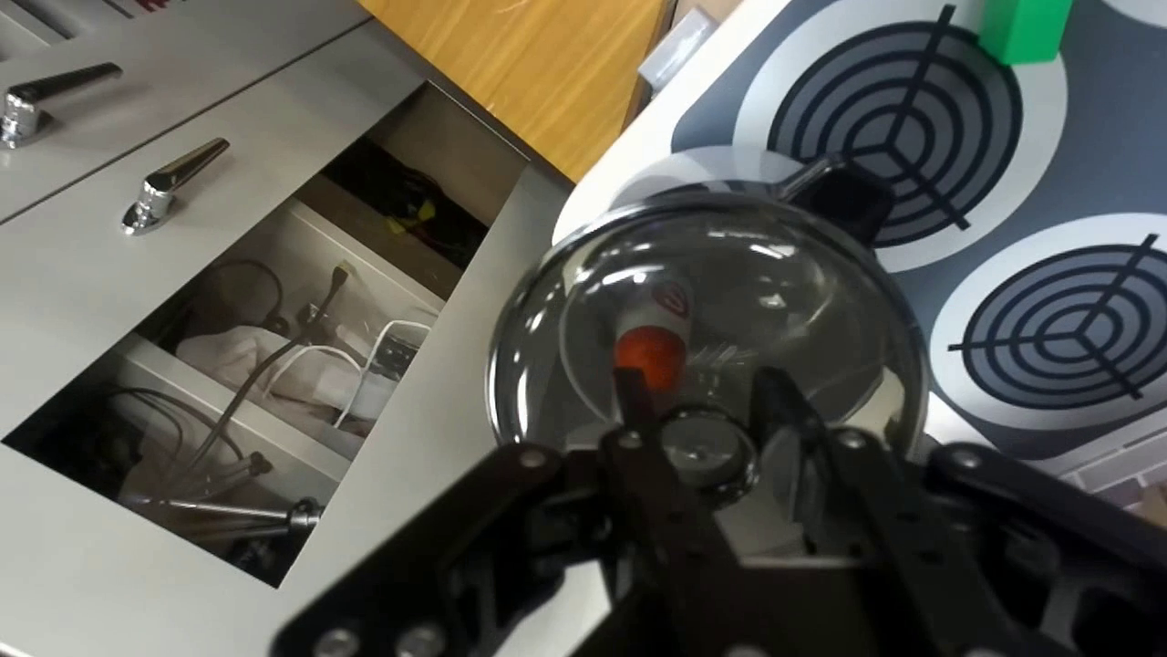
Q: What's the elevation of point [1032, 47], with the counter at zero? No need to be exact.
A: 28 millimeters
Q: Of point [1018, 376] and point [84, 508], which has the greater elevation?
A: point [84, 508]
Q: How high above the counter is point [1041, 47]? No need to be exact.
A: 28 millimeters
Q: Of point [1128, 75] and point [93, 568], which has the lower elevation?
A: point [1128, 75]
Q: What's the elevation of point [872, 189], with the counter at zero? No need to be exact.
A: 54 millimeters
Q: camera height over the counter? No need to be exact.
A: 266 millimeters
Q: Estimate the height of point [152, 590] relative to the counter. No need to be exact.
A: 72 millimeters
